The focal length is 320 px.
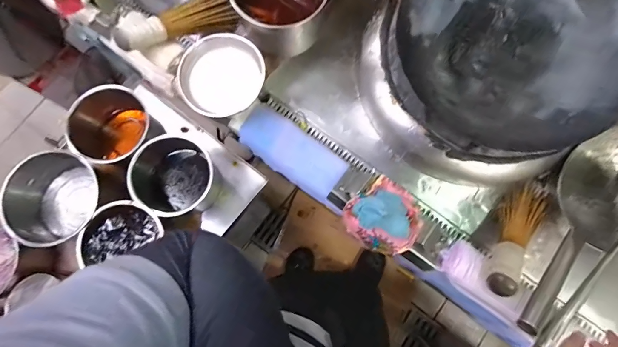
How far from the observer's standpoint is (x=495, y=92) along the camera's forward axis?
24.92 inches

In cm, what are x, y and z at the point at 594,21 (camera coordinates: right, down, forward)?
(53.0, -28.3, 59.5)

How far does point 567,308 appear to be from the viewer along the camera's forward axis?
0.566m

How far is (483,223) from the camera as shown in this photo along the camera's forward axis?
0.722m

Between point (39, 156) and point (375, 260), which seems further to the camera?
point (375, 260)

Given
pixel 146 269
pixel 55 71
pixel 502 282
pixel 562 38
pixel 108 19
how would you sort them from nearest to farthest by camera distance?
pixel 146 269 → pixel 502 282 → pixel 562 38 → pixel 108 19 → pixel 55 71

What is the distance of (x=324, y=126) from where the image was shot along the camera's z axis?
75.9 centimetres

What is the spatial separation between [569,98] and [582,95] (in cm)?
2.0

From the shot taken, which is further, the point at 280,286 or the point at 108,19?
the point at 280,286

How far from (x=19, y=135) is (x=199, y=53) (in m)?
1.607

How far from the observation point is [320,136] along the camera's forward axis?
754 millimetres

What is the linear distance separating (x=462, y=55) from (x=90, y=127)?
80.2cm

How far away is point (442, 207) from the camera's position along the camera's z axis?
0.744 metres

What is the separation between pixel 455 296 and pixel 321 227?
0.840 meters

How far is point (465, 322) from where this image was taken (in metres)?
1.324

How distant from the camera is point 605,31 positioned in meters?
0.582

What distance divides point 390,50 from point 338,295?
3.615 ft

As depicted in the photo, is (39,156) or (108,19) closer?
(39,156)

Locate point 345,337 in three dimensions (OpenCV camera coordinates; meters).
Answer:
(0.154, 0.696, 1.360)

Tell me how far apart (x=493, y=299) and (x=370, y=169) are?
34.6 centimetres

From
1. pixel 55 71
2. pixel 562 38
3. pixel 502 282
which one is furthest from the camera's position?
pixel 55 71

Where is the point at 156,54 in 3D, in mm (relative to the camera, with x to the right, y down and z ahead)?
(-331, -260, 699)

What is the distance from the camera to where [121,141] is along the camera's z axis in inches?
28.56
